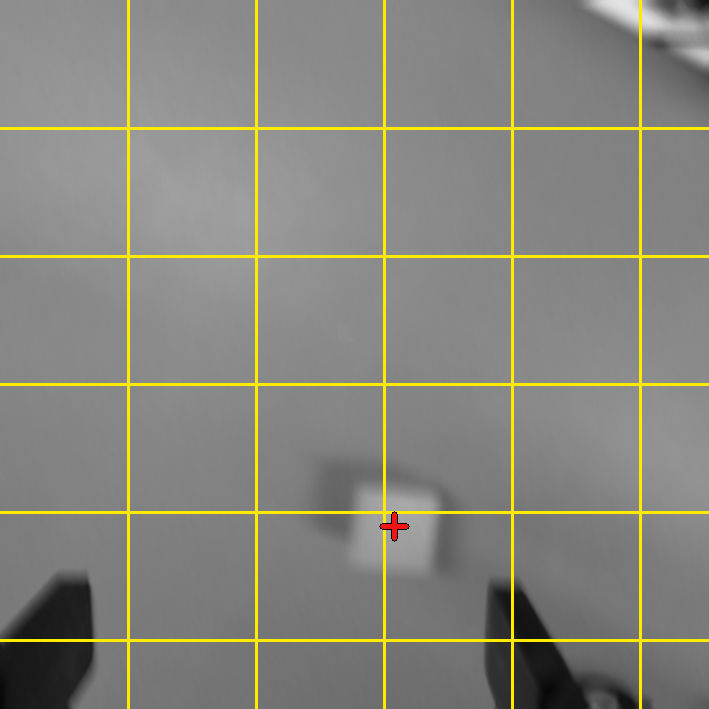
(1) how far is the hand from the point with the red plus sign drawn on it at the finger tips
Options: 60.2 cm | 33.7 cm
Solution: 33.7 cm
